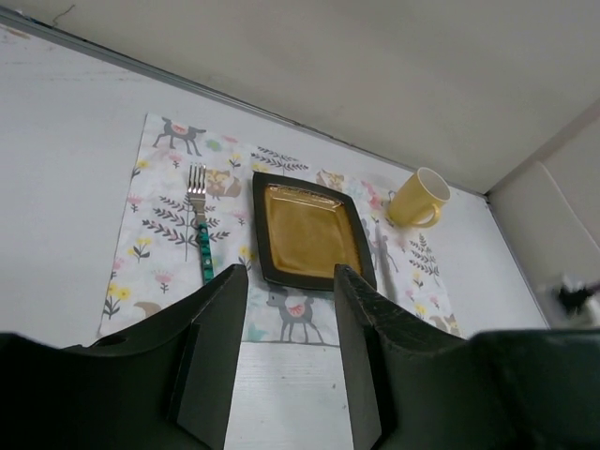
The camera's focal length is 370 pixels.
For the longest reach from an image edge to the pale yellow cup, should the arm enter from the right or left edge? -> left
Is a small rightward camera yaw a good way to centre the deer-patterned placemat at (155, 274)? -> no
